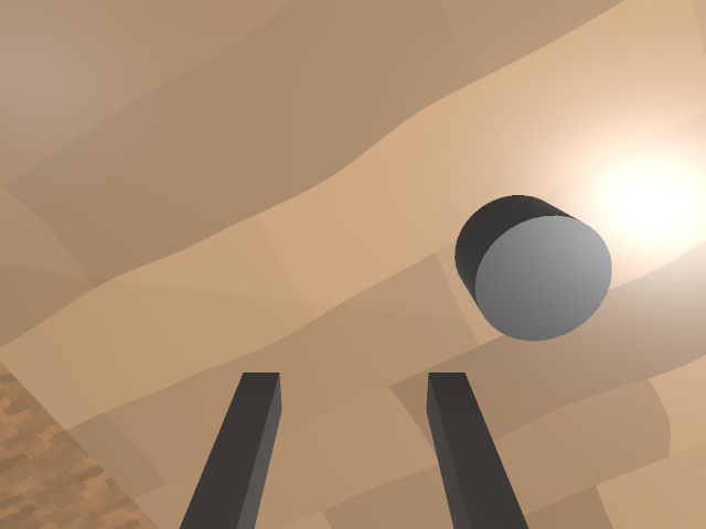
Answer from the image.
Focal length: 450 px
Checking: how far is pixel (83, 44) from my camera right now? 13 cm
What's the depth of the cap near (532, 267) in this frame? 12 cm
Give me the range from the camera to pixel (67, 494). 103 cm
What distance is pixel (289, 438) from the camera at? 18 cm
How far away from the viewer does pixel (137, 2) sit? 12 cm
How far would I have to move to get from the cap near (532, 267) to pixel (67, 494) in a straight line? 126 cm
does pixel (408, 160) sit further than 8.3 cm away from the lens
Write 1 for yes and 0 for no. 1
